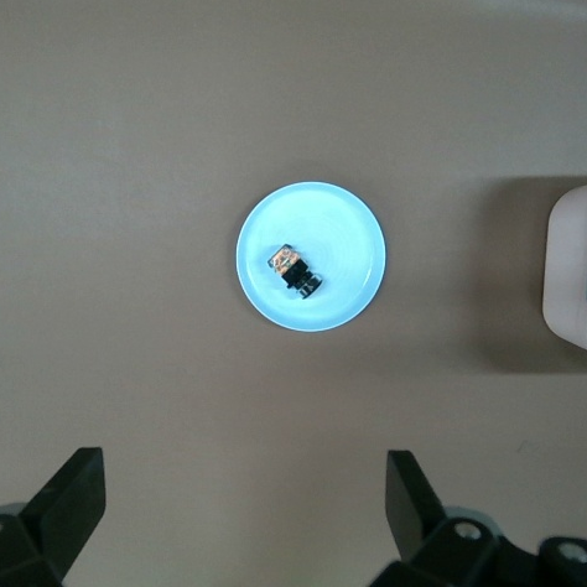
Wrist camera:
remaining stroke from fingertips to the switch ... 42.8 cm
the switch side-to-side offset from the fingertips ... right: 3.1 cm
